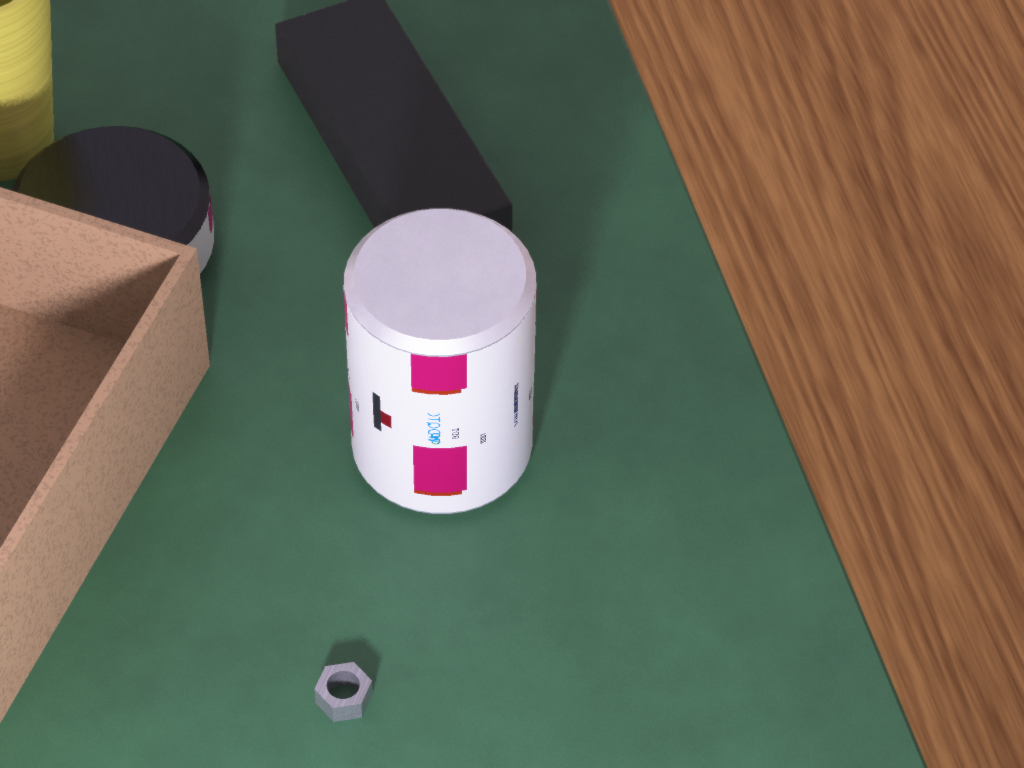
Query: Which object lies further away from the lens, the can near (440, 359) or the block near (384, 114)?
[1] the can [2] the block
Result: 2
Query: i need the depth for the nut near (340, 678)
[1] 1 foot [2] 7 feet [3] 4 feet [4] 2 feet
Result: 3
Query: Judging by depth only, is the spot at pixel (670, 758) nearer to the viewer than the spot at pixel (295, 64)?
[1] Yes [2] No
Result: 1
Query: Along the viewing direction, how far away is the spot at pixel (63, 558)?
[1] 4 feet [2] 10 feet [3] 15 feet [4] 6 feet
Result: 1
